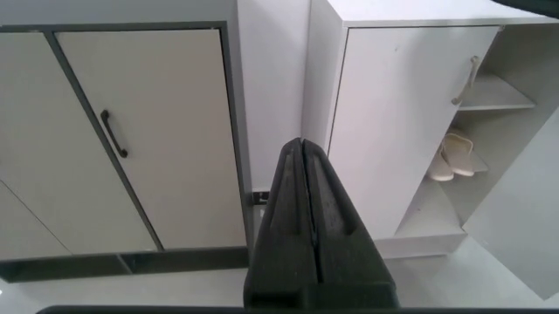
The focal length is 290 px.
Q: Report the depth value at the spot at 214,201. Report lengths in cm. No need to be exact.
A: 70 centimeters
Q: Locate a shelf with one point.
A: 498,94
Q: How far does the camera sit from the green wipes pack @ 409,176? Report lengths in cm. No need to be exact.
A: I can't answer that: there isn't a green wipes pack in the photo.
